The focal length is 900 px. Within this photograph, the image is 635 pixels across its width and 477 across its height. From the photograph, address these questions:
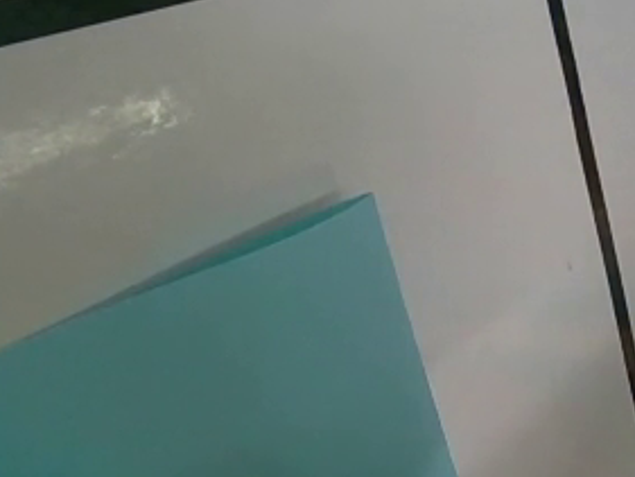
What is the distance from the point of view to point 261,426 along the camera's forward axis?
0.10 meters

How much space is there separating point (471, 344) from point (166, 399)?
0.05 m

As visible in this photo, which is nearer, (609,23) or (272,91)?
(272,91)

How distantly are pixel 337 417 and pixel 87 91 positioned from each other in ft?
0.15

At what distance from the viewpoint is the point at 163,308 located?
0.10 m

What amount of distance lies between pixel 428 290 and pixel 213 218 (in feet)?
0.11

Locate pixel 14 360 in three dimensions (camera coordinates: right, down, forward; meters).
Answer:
(-0.027, 0.011, 0.085)

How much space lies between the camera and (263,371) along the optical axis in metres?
0.10

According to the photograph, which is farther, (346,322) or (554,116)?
(554,116)

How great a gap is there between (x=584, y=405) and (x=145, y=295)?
80 mm

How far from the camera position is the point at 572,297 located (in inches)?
5.48

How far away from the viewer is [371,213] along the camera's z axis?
11.2cm

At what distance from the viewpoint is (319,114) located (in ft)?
0.35

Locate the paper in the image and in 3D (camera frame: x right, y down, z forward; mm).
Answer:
(209,410), at (-11, 18, 98)

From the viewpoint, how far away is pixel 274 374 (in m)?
0.10

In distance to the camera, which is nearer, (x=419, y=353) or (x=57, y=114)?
(x=57, y=114)

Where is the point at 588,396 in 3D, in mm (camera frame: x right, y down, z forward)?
(45, 26, 142)

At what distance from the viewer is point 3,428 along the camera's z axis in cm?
8.5
